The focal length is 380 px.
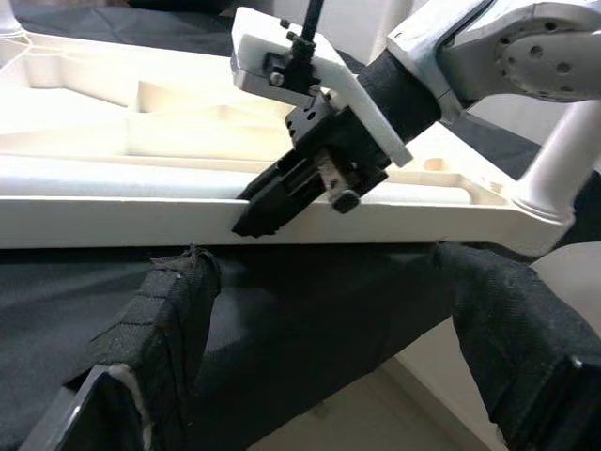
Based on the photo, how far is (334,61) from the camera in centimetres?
16.6

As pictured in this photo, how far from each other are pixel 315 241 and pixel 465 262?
0.585 ft

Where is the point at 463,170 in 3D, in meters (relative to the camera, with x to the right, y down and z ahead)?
(0.153, -0.053, 0.368)

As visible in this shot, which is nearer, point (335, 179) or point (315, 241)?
point (335, 179)

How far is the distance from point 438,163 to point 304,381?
0.251 metres

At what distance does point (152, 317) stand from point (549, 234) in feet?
1.166

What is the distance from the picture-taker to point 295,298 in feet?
0.765

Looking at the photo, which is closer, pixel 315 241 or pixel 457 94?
pixel 457 94

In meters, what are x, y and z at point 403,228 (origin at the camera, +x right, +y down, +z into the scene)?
(0.071, 0.002, 0.275)

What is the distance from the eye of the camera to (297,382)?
0.247m

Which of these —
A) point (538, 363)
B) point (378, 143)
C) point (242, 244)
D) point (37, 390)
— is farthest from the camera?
point (242, 244)

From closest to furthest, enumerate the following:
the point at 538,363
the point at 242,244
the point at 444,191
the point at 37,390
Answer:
1. the point at 538,363
2. the point at 37,390
3. the point at 242,244
4. the point at 444,191

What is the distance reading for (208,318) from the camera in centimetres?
9.2

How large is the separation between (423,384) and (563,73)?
33.68 inches

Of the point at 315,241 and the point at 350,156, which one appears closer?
the point at 350,156

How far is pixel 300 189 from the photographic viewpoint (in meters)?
0.213

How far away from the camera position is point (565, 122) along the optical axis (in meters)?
0.309

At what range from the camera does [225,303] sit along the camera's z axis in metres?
0.216

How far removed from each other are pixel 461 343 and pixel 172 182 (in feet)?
0.607

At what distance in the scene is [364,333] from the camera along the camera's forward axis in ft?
0.911

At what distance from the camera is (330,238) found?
268 mm

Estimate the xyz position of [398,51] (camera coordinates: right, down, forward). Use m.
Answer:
(0.048, -0.090, 0.196)
